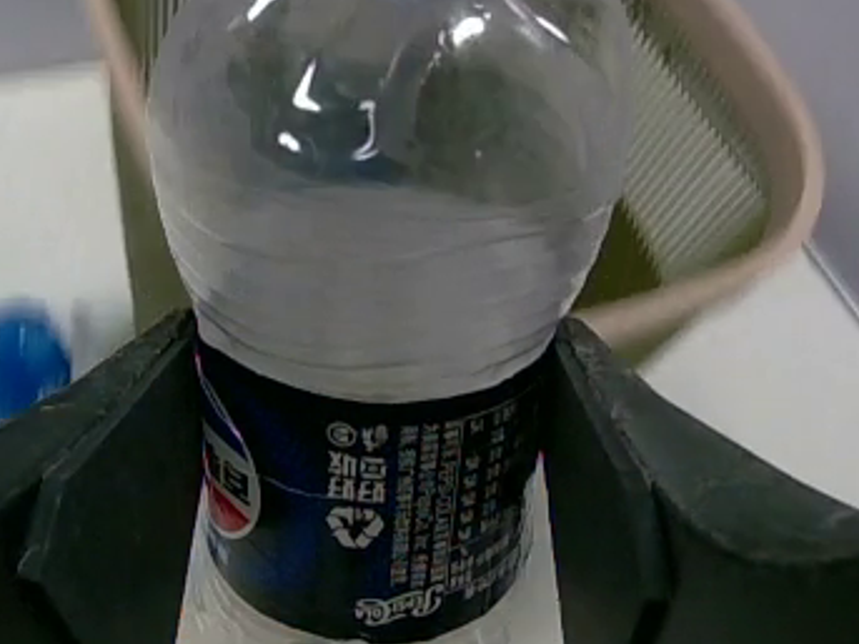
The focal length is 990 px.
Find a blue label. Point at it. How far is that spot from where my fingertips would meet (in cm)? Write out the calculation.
Where the fingertips would meet: at (376, 338), depth ≈ 14.9 cm
Blue label: at (361, 519), depth ≈ 12.7 cm
Ahead = object depth - fingertip depth = 12.7 - 14.9 = -2.2 cm
Right of the fingertips ≈ -0.1 cm
Down from the fingertips ≈ 2.1 cm
Distance = √(ahead² + right² + down²) = √((-2.2)² + (-0.1)² + 2.1²) = 3.0 cm
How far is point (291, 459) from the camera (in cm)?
12.4
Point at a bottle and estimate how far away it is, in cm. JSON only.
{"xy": [389, 131], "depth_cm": 10.9}
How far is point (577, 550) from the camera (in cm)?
11.4
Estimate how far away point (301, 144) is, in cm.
10.9
